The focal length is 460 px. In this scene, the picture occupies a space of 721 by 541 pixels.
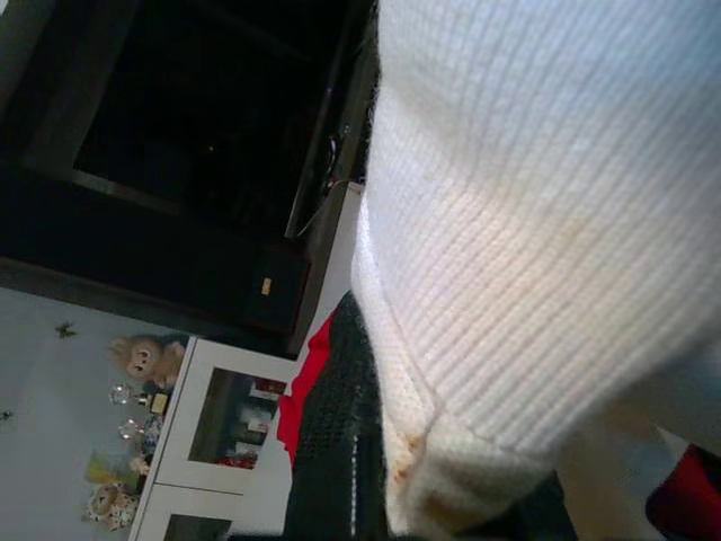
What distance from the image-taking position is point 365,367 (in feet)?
0.207

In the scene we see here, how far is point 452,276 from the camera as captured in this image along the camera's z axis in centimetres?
5.8

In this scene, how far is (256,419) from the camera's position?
119.9cm

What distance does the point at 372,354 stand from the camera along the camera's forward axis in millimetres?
63

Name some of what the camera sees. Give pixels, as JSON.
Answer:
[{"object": "white knit", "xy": [541, 225]}]

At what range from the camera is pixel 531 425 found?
0.193 ft
